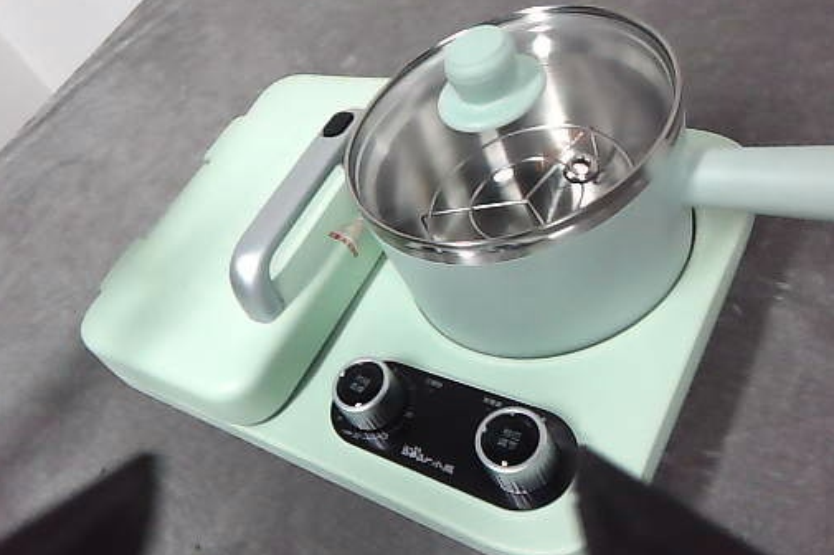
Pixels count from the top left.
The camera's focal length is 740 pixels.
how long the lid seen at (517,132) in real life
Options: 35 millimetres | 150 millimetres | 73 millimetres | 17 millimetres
150 millimetres
